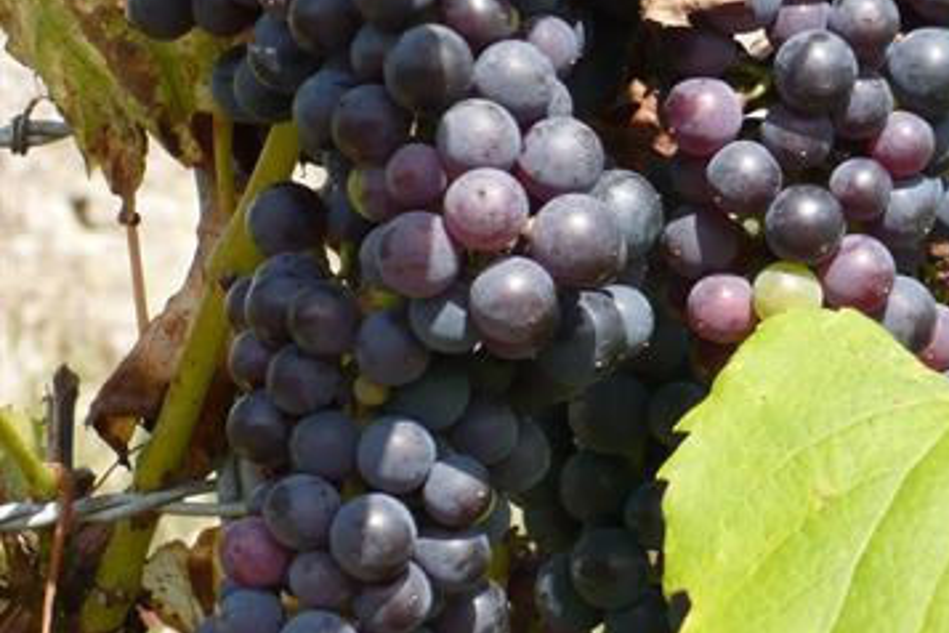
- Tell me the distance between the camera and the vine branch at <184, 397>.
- 70.3 centimetres
